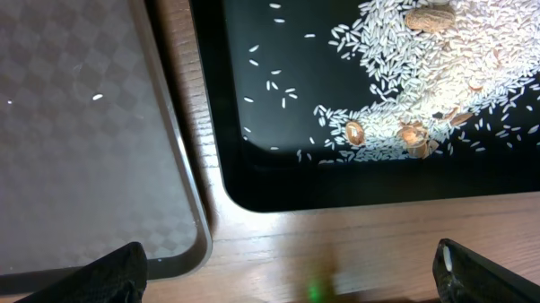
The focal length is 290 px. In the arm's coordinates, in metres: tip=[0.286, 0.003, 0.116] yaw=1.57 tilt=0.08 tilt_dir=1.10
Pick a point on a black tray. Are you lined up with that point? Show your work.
Black tray: pixel (272, 183)
Where the gripper would land: (272, 128)
Offset right in the image ≈ -0.001 m
Offset up in the image ≈ -0.039 m
Image right, in the arm's axes = (cos(yaw), sin(yaw)) = (cos(1.57), sin(1.57)) = (0.001, 1.000)
Image up, in the arm's axes = (-sin(yaw), cos(yaw)) = (-1.000, 0.001)
Move = offset right × image right + offset up × image up = -0.001 × (0.001, 1.000) + (-0.039) × (-1.000, 0.001) = (0.039, -0.001) m
Target = tip + move = (0.286, 0.003) + (0.039, -0.001) = (0.325, 0.002) m
Distance to move = √(0.039² + (-0.001)²) = 0.039 m
Lined up (within 0.02 m)? 0.039 ≥ 0.02, so no
